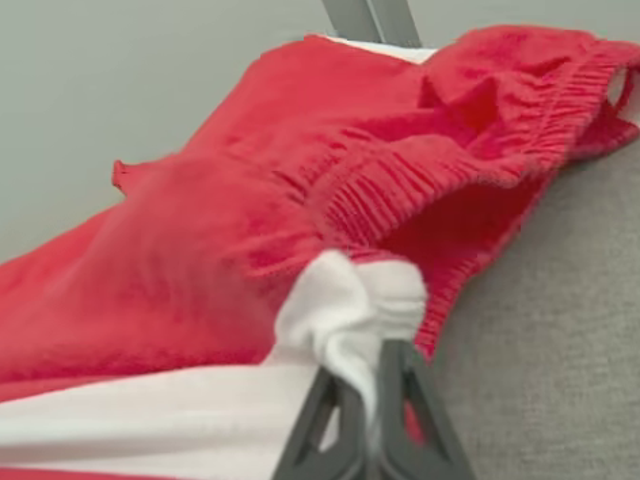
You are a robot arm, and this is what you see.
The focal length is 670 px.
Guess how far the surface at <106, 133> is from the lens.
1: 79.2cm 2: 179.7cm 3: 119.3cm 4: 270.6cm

1: 79.2cm

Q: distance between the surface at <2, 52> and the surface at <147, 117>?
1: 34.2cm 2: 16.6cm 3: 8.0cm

2: 16.6cm

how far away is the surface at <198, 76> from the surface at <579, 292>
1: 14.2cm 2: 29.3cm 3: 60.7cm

3: 60.7cm

